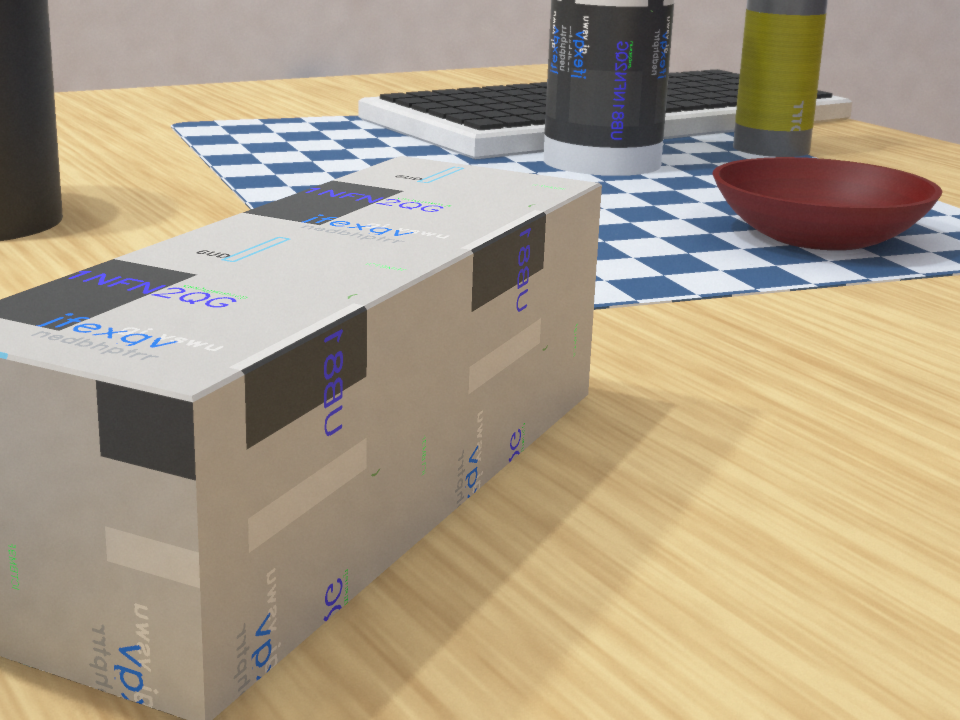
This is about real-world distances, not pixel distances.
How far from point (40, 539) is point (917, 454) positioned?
255 mm

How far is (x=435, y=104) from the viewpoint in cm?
84.0

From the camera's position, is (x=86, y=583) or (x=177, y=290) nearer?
(x=86, y=583)

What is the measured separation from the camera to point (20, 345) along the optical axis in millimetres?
273

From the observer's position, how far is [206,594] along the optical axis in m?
0.266

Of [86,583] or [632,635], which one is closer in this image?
[86,583]

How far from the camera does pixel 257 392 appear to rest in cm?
27.0

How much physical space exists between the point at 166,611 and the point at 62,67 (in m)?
2.943

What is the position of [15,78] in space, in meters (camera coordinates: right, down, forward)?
(-0.192, -0.116, 0.580)

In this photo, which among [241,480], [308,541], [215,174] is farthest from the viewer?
[215,174]

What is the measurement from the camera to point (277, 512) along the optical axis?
0.934 feet

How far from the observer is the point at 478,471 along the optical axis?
1.237 ft

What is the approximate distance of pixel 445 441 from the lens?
354mm

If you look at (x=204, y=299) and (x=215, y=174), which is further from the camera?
(x=215, y=174)

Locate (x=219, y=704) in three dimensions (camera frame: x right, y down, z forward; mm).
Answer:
(-51, 68, 278)

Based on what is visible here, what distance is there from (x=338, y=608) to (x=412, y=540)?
35 millimetres

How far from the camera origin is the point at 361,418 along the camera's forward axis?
31.0cm

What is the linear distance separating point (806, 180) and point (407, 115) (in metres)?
0.256

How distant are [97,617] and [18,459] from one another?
1.37 inches

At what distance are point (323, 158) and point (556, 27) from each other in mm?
144

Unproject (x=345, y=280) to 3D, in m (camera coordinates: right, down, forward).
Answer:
(-0.031, -0.018, 0.321)

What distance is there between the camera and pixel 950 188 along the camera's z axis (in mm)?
754

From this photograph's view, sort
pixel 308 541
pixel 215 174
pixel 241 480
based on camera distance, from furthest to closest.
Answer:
1. pixel 215 174
2. pixel 308 541
3. pixel 241 480
